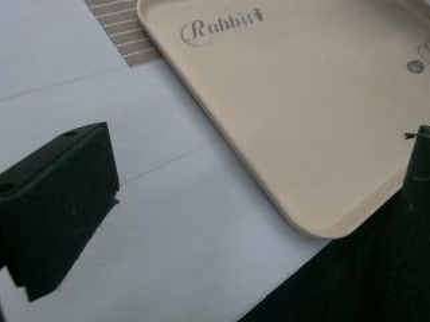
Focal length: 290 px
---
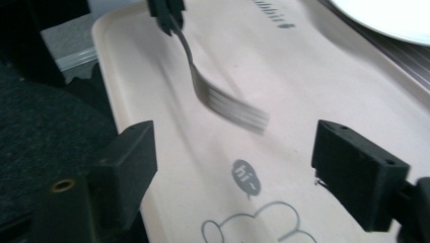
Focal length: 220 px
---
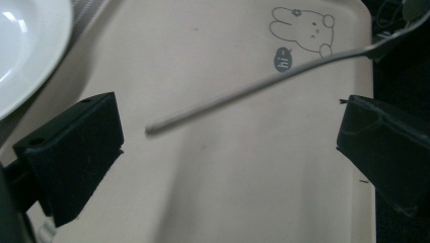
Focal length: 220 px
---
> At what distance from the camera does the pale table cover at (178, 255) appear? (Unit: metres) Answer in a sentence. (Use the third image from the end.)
It's roughly 0.175 metres from the lens.
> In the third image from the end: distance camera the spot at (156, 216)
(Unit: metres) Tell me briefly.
Around 0.185 metres.
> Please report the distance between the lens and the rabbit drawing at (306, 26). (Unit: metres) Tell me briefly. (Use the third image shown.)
Roughly 0.240 metres from the viewpoint.
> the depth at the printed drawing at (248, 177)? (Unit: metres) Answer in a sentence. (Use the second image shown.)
The printed drawing at (248, 177) sits about 0.182 metres away.
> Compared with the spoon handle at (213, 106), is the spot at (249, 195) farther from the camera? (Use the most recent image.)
No
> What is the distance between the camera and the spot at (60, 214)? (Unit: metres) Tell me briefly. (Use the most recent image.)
Maybe 0.061 metres.
